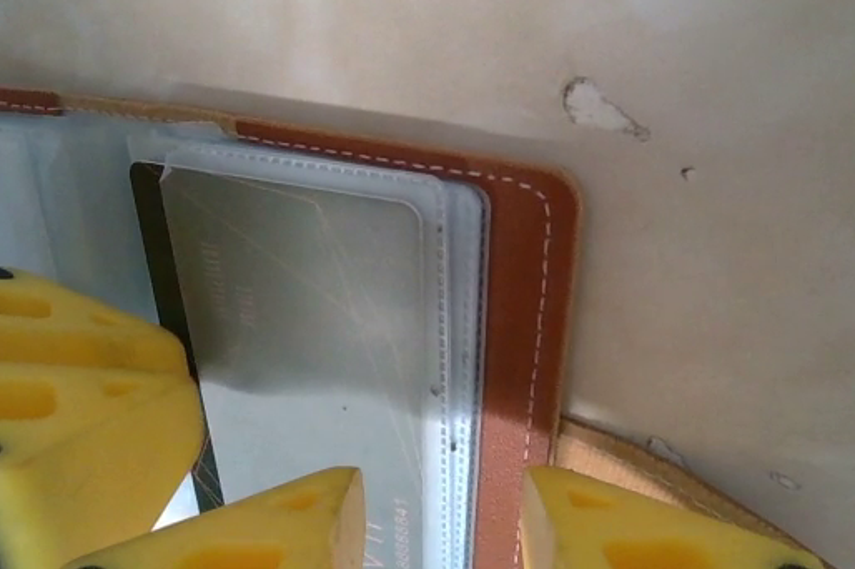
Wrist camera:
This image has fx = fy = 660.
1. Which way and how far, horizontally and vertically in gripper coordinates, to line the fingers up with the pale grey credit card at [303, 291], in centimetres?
Shift 2.2 cm left and 2.1 cm up.
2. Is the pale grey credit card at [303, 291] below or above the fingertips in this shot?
In the shot, the pale grey credit card at [303, 291] is above the fingertips.
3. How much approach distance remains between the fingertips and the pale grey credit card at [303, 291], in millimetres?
22 mm in the pointing direction.
